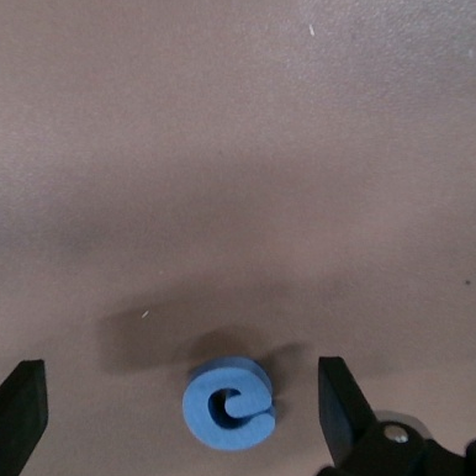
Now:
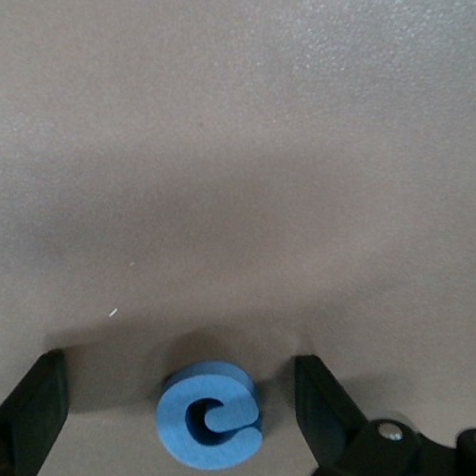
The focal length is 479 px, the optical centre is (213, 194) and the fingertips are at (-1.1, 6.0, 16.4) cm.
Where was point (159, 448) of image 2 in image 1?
[185, 431]
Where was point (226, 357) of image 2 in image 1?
[242, 350]
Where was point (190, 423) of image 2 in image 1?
[212, 410]
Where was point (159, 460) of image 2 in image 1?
[185, 441]
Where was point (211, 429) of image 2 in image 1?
[230, 415]
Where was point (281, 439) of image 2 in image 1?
[292, 424]
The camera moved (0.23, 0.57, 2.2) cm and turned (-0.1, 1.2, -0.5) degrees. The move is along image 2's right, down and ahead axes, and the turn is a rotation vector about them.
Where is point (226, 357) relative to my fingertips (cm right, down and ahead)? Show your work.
Match in image 1: (242, 350)
Lens distortion: small
With the camera's turn undone = (242, 350) rotated by (0.1, -1.2, 0.5) degrees = (231, 349)
Parallax in y = 349 - 357 = -8 px, too small to triangulate
Estimated depth ≈ 14.6 cm
Right of the camera = (x - centre x) × depth / focal length = (226 - 213) × 14.6 / 479 = 0.4 cm
Down from the camera = (y - centre y) × depth / focal length = (357 - 194) × 14.6 / 479 = 5.0 cm
From the fingertips = (right, down, depth) - fingertips = (0.4, 5.0, 14.6) - (-1.1, 6.0, 16.4) = (1.5, -1.0, -1.8) cm
Would closing now pinch that exact spot? maybe
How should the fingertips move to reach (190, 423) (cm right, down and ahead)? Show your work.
Match in image 1: (212, 410)
Lens distortion: small
With the camera's turn undone = (212, 410) rotated by (0.1, -1.2, 0.5) degrees = (200, 409)
Parallax in y = 409 - 423 = -14 px
Pixels from centre = 409 - 194 = 215 px
Depth = (focal length × move down - pixels from centre × move ahead) / parallax = (479 × 0.57 - 215 × 2.2) / (-14) = (273.03 - 473) / (-14) = -199.97 / (-14) = 14.3 cm
Right of the camera = (x - centre x) × depth / focal length = (190 - 213) × 14.3 / 479 = -0.7 cm
Down from the camera = (y - centre y) × depth / focal length = (423 - 194) × 14.3 / 479 = 6.8 cm
From the fingertips = (right, down, depth) - fingertips = (-0.7, 6.8, 14.3) - (-1.1, 6.0, 16.4) = (0.4, 0.8, -2.1) cm
Would closing now pinch that exact spot? yes
